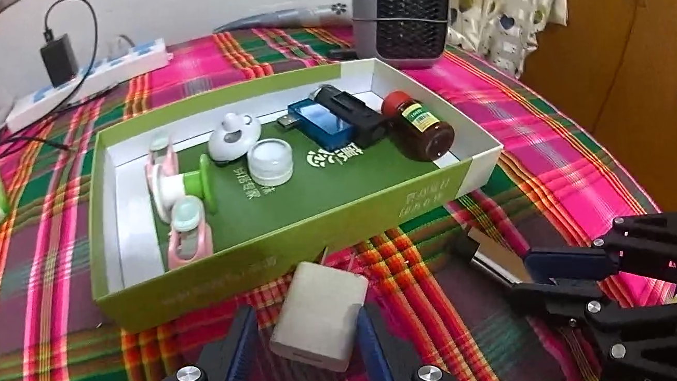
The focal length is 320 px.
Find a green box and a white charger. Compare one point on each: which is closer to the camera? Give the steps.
Green box: at (416, 202), depth ≈ 16.5 cm
White charger: at (320, 324), depth ≈ 12.1 cm
Compare the depths: 12.1 < 16.5
Answer: white charger
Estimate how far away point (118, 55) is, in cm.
33.4
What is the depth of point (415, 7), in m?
0.261
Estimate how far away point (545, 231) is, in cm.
17.2
